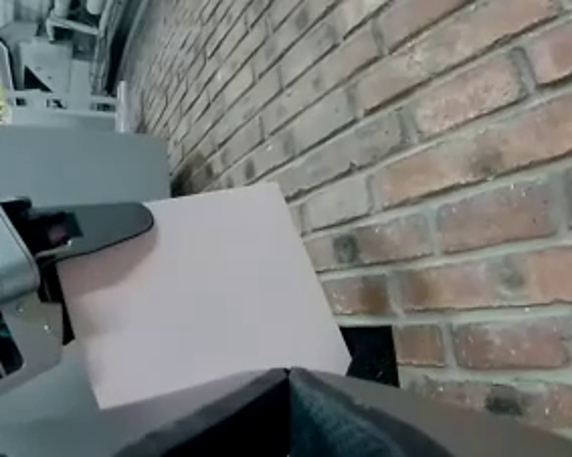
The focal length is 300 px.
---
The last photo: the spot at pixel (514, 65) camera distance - 21.1 centimeters
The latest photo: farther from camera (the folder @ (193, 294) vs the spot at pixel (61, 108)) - The spot at pixel (61, 108)
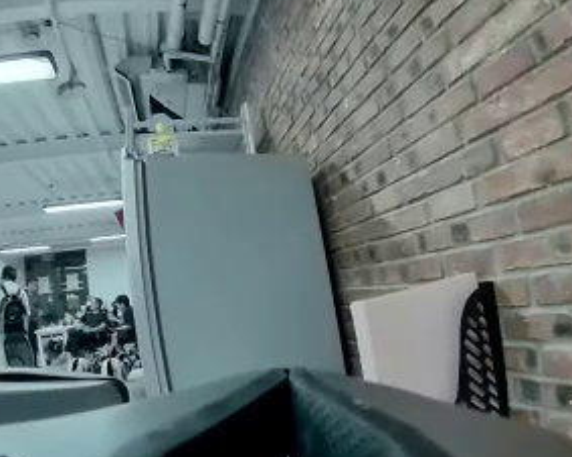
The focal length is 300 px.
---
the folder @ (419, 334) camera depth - 43.0 centimeters
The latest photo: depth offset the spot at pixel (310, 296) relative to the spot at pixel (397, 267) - 15.1 centimeters
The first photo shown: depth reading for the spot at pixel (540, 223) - 20.9 centimeters
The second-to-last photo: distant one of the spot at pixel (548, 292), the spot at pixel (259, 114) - The spot at pixel (259, 114)
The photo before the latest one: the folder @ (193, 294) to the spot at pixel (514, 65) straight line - 34.2 centimeters
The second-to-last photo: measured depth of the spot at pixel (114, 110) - 116.7 centimeters
